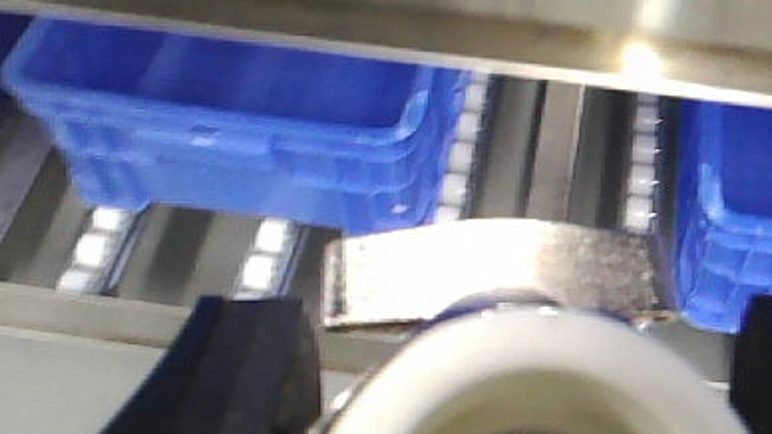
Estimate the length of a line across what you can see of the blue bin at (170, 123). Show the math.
Real span ≈ 33.0 cm
Edges: (22, 105), (444, 158)
Apparent span = sqrt((444 - 22)^2 + (158 - 105)^2) = 425 px
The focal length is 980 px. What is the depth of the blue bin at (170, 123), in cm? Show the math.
Distance = focal length * real span / apparent span = 980 * 33.0 / 425 = 76.1 cm
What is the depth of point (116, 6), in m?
0.366
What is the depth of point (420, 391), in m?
0.095
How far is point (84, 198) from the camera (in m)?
0.862
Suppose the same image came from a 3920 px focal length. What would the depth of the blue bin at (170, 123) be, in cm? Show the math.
Distance = focal length * real span / apparent span = 3920 * 33.0 / 425 = 304.4 cm
